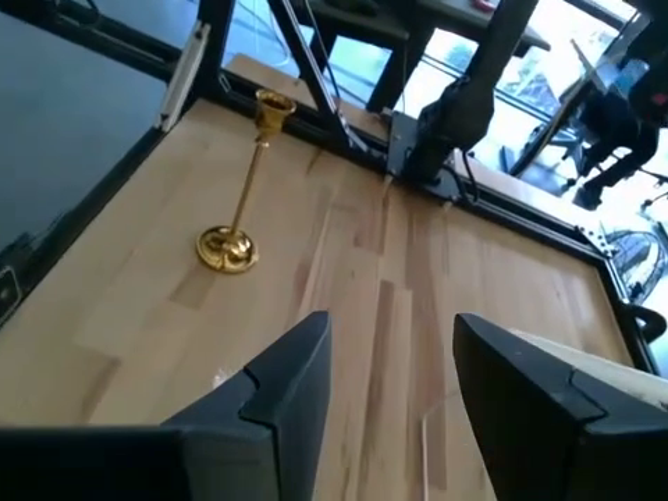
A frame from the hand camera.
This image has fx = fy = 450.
Query: Depth to point column 324, row 476, please. [centimeters] A rough figure will do.
Result: 38
Query: What's the z-distance of point column 386, row 270 from the camera in centimeters? A rough figure will do.
Result: 58
Query: how far apart point column 500, row 187 and point column 409, row 441
[centimeters] A rough figure will do.
Result: 55
